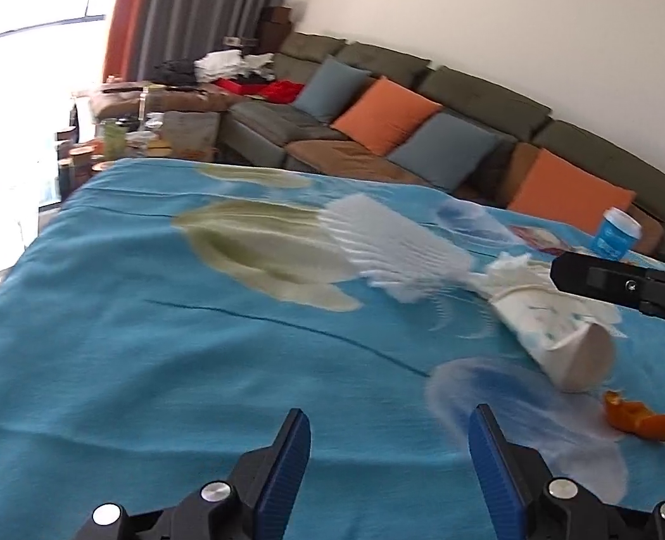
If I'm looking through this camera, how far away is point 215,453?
In camera coordinates, point 215,453 has a depth of 0.142 m.
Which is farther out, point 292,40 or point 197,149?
Checking point 292,40 against point 197,149, the farther from the camera turns out to be point 292,40.
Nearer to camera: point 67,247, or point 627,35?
Comparing point 67,247 with point 627,35, the nearer to the camera is point 67,247.
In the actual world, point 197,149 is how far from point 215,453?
The straight-line distance between point 197,149 and point 215,453 is 1.047 m.
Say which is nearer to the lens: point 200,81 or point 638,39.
Point 200,81 and point 638,39 differ in depth, and the closer of them is point 638,39.
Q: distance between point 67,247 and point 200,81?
The Euclidean distance from point 67,247 to point 200,81 measures 2.786 m.
